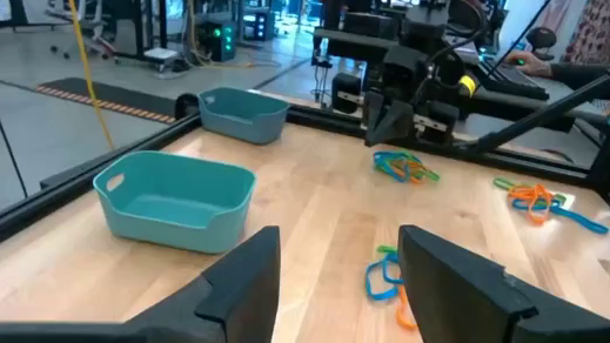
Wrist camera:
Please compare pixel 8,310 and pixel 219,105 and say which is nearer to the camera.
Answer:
pixel 8,310
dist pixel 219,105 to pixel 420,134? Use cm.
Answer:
approx. 39.6 cm
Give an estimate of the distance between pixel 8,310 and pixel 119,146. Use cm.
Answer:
approx. 245.8 cm
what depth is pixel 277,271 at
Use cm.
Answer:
approx. 10.1 cm
